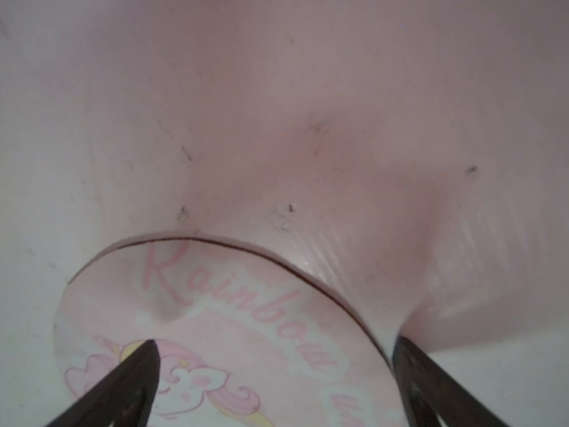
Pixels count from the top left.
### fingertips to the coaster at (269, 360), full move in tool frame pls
0.2 inches left, 0.6 inches down, 0.3 inches forward

